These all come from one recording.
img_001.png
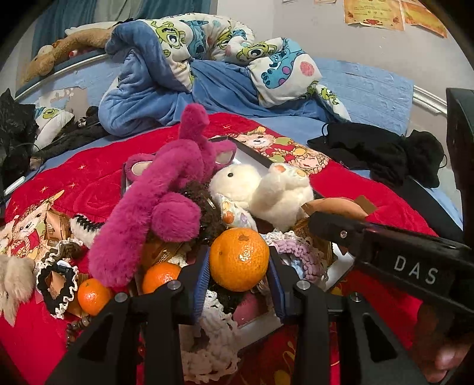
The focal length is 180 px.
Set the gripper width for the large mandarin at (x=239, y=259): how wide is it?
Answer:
35 mm
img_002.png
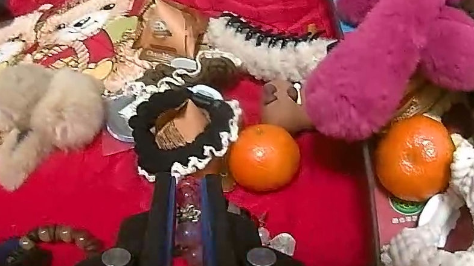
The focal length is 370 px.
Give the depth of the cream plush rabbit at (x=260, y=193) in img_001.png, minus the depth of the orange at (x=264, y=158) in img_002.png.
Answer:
-28 mm
